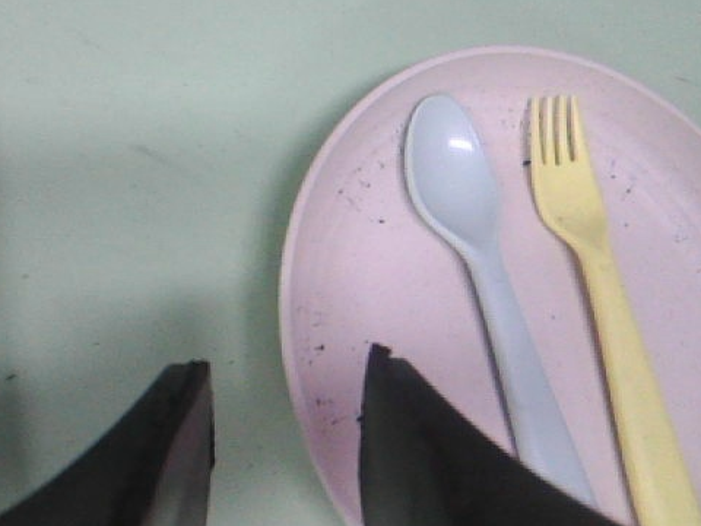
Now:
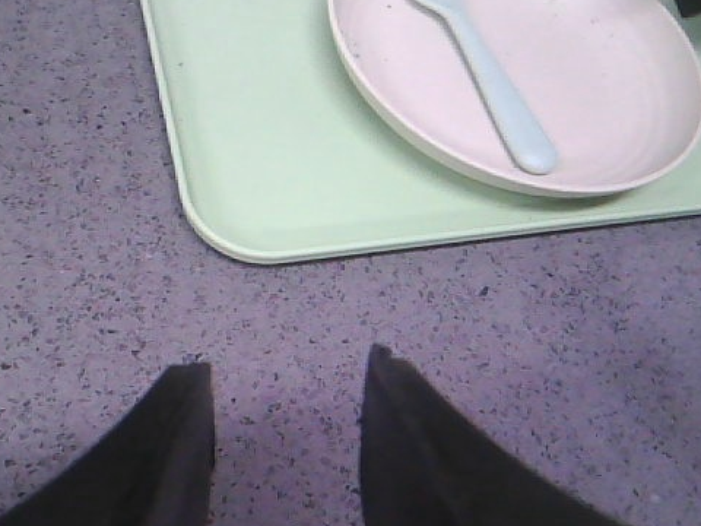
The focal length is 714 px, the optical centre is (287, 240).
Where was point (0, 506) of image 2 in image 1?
out of view
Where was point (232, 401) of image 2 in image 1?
out of view
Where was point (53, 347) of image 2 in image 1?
out of view
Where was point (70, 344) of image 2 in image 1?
out of view
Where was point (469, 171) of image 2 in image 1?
out of view
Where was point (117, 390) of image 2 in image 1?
out of view
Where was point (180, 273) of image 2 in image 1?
out of view
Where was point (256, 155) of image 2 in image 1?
out of view
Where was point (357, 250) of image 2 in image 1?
out of view
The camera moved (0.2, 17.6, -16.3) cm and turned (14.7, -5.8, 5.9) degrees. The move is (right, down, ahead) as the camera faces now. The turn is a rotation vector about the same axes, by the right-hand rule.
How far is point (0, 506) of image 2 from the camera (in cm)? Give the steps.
Match in image 1: out of view, so can't triangulate
Depth ≈ 22.9 cm
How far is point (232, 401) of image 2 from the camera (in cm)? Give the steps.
Match in image 1: out of view, so can't triangulate
Depth ≈ 26.2 cm
